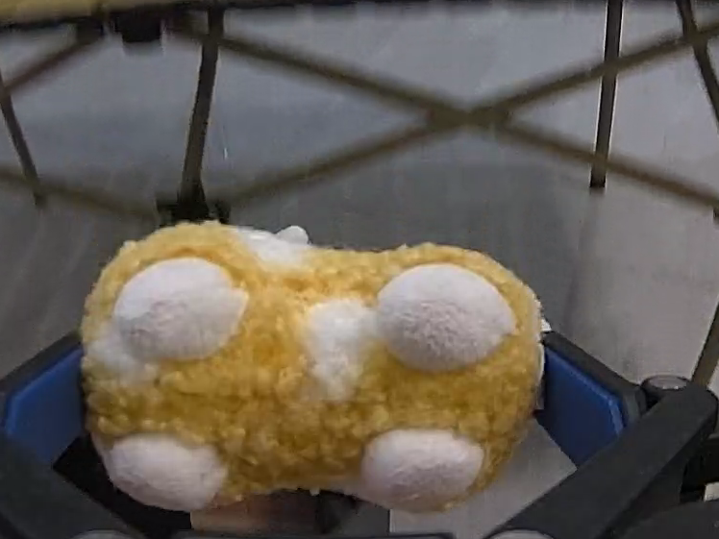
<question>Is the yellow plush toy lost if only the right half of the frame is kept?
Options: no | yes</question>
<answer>yes</answer>
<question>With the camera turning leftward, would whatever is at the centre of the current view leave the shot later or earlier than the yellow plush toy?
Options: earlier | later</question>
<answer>earlier</answer>
